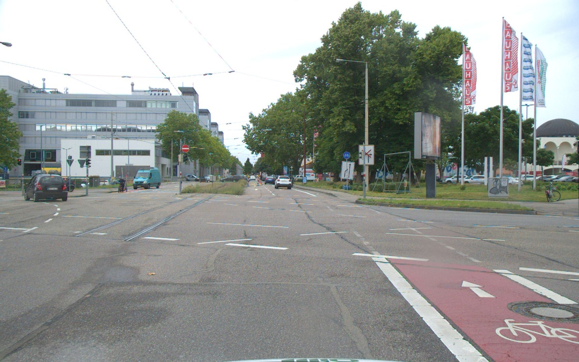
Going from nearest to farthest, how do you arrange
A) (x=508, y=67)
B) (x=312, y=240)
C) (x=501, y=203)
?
(x=312, y=240), (x=501, y=203), (x=508, y=67)

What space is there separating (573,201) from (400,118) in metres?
28.7

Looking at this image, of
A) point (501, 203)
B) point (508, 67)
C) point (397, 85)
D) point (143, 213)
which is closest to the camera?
point (143, 213)

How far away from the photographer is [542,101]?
1614 inches

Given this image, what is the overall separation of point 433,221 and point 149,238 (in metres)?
9.90

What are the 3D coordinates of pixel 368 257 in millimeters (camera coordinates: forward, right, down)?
(9137, 1397, 1425)

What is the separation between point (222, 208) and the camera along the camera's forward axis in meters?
23.0

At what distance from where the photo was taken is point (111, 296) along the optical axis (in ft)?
20.6

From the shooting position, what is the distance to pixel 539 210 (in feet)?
74.7

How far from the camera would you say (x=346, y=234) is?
13.1 meters

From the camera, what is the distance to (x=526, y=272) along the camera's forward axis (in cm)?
800

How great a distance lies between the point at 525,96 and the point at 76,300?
127 ft

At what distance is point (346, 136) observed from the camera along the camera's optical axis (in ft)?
202

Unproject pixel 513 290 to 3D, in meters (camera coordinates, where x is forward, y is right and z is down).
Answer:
(6.67, 3.00, 1.47)

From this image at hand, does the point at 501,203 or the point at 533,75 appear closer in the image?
the point at 501,203

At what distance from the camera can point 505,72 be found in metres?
34.3

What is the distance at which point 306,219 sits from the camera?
17.6 m

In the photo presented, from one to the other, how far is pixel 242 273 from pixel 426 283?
112 inches

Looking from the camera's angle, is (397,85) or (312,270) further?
(397,85)

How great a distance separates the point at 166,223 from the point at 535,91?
36.3m

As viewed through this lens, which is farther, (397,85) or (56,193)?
(397,85)

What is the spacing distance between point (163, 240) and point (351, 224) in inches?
251

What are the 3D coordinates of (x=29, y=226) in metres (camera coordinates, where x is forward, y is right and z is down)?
(15.28, -8.30, 1.45)
